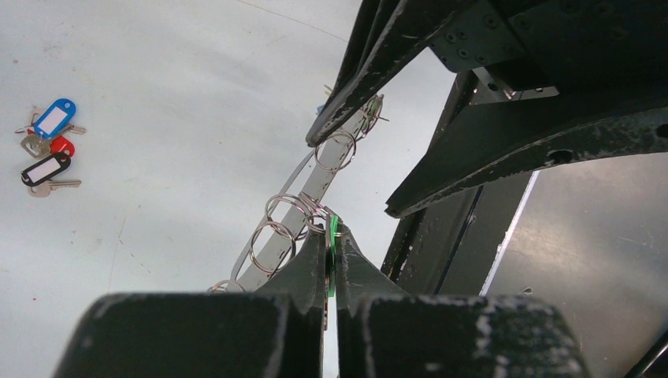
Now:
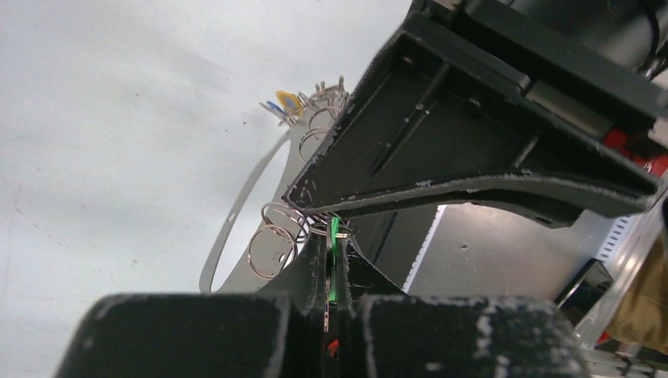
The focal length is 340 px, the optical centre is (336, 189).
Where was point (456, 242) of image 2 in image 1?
[519, 285]
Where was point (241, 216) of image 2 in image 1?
hidden
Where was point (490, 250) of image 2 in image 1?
[558, 296]
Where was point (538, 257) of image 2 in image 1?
[616, 307]
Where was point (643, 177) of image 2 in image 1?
moved
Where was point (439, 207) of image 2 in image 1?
[499, 248]
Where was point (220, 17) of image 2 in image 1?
[292, 75]
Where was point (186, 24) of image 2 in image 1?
[264, 83]
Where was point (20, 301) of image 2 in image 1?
hidden
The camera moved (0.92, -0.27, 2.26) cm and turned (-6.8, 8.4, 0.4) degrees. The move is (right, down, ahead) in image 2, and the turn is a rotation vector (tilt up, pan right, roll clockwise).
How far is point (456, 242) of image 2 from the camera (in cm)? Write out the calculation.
Match in image 1: (519, 285)
Lens distortion: small
Corrected for the turn = (519, 285) rotated by (6.8, -8.4, -0.4) degrees = (456, 237)
Parallax in y = 237 - 242 = -5 px, too small to triangulate
Depth by eye ≈ 48.8 cm
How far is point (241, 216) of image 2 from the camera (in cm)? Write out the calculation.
Match in image 1: hidden, so can't triangulate
Depth by eye ≈ 39.4 cm
